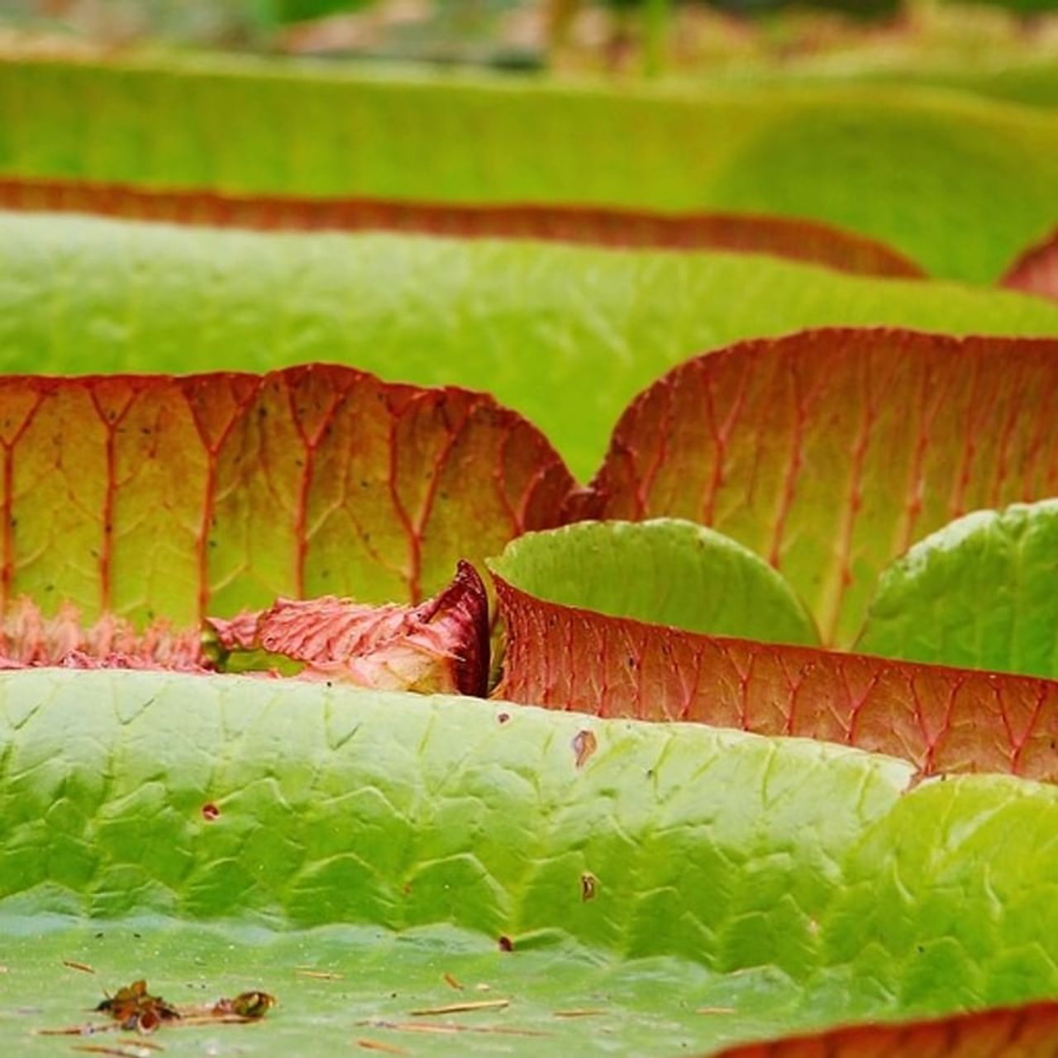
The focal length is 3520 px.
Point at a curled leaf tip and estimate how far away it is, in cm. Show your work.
Location: (369, 640)
Endpoints: (215, 640), (488, 638)
Span in the image = √((488 − 215)² + (640 − 638)²) = 273 px
True span ≈ 11.0 cm
Distance = focal length × true span / span in the image = 3520 × 11.0 / 273 = 141.8 cm
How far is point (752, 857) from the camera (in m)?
1.243
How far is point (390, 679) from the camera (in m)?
1.376
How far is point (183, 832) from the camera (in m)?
1.272
